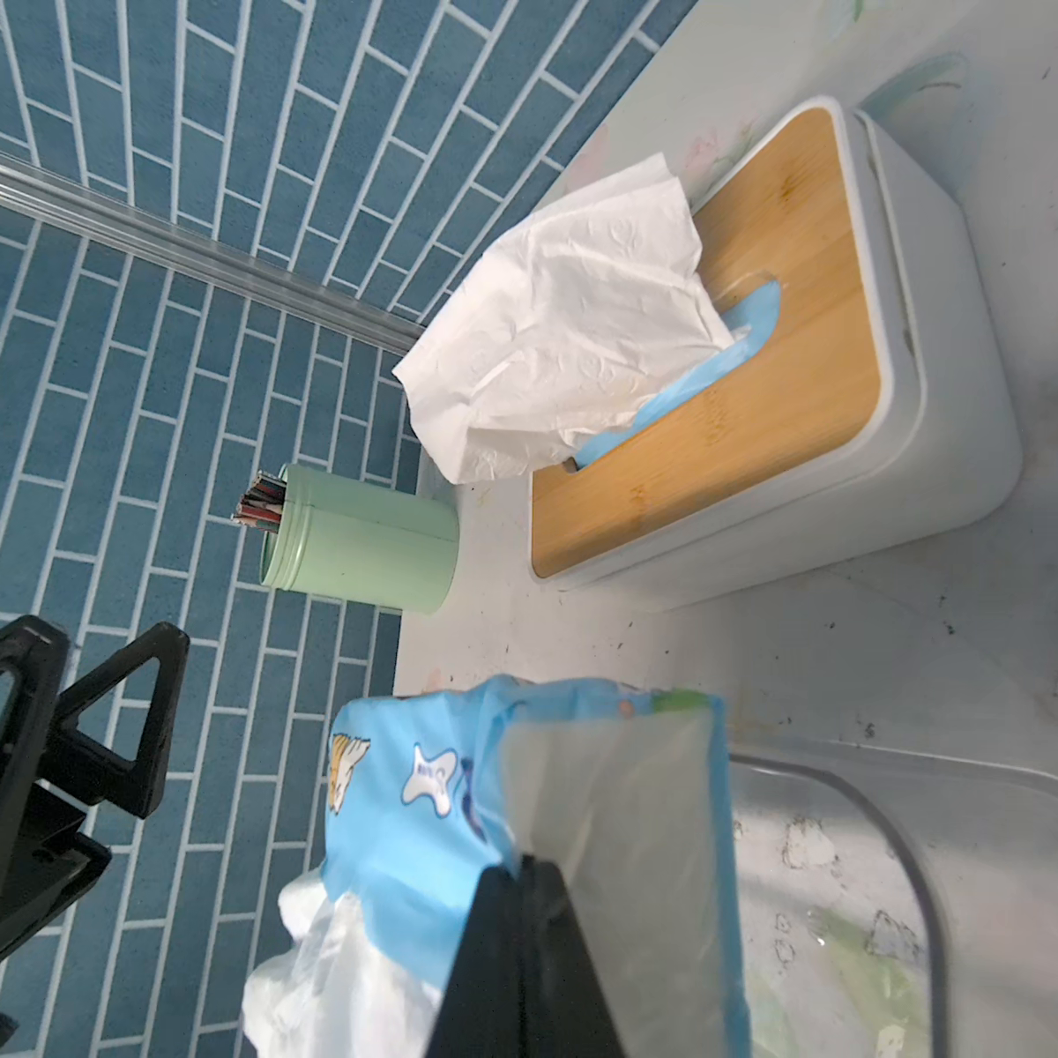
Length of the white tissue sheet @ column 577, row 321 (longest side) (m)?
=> Best guess, 0.122 m.
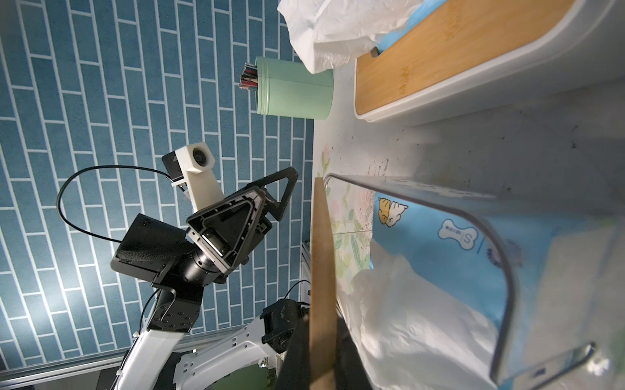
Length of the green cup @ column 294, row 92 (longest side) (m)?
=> Best guess, 0.153 m.
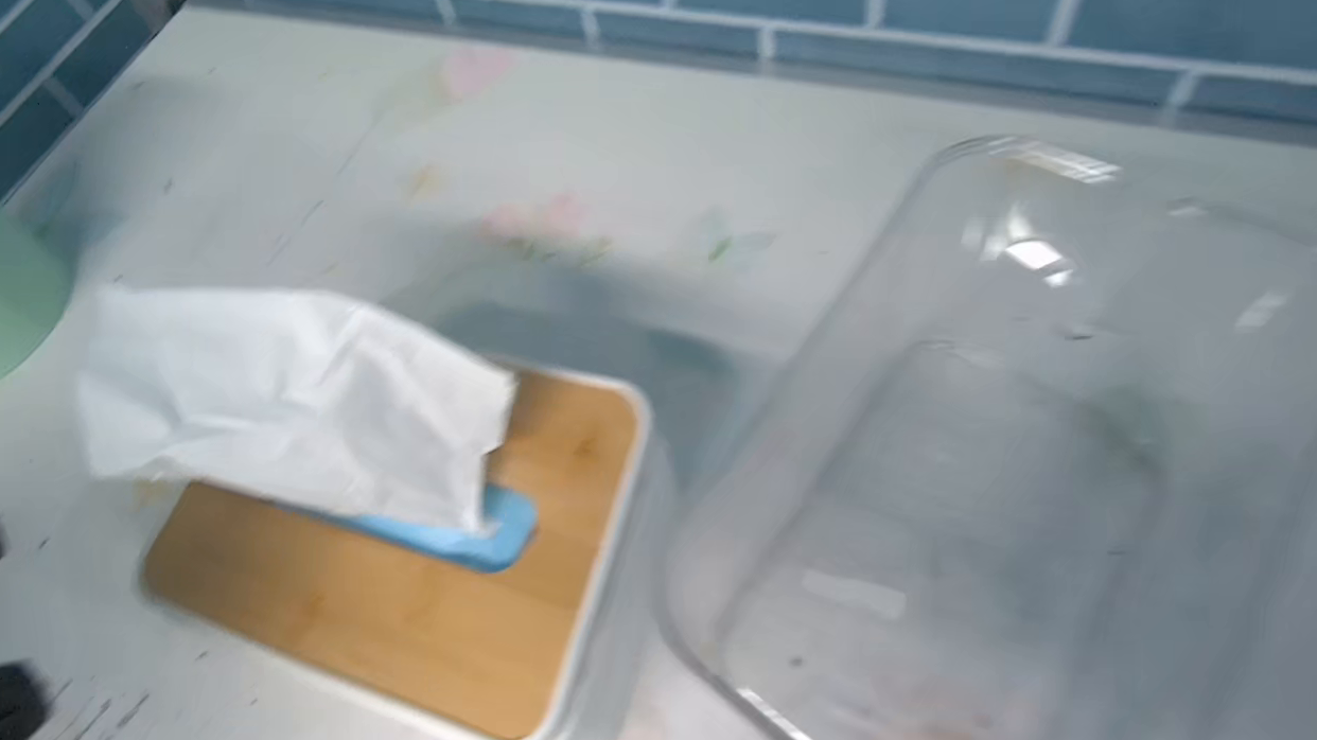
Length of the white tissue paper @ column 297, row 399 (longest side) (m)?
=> Best guess, 0.127 m.
